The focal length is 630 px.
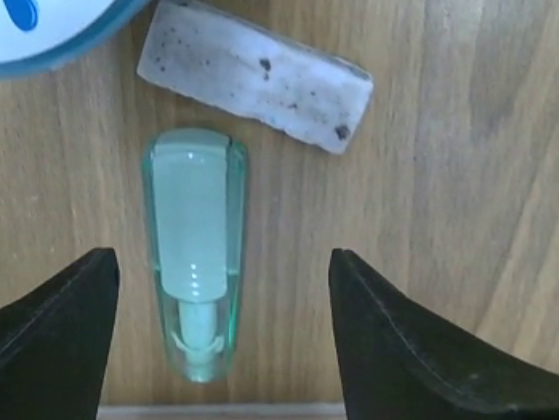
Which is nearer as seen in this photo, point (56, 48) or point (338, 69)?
point (56, 48)

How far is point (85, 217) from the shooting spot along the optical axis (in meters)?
0.182

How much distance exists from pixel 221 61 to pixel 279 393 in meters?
0.122

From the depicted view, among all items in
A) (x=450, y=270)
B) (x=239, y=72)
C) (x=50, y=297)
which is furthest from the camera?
(x=450, y=270)

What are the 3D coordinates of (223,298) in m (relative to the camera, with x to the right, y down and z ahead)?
(-0.016, 0.025, 0.182)

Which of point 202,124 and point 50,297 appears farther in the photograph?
point 202,124

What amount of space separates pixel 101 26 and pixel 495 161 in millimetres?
120

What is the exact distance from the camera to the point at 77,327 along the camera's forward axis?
0.370 feet

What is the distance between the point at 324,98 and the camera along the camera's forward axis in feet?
0.489

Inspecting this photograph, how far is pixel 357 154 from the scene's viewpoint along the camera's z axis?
170mm

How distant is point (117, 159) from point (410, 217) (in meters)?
0.084

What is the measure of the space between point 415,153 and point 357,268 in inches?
2.09

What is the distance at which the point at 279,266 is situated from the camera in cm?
19.0

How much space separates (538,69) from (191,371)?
13.1 cm

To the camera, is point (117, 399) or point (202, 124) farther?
point (117, 399)

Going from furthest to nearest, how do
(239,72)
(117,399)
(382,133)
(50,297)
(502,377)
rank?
(117,399) > (382,133) > (239,72) > (50,297) > (502,377)

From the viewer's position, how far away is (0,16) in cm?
8.2

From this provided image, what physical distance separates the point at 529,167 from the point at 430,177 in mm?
26

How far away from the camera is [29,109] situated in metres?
0.165

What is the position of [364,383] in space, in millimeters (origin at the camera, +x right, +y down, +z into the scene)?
(14, 29, 108)

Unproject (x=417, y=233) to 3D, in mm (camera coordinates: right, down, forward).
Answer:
(39, 7, 182)

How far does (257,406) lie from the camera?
0.721 ft

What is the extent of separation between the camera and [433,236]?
0.183m
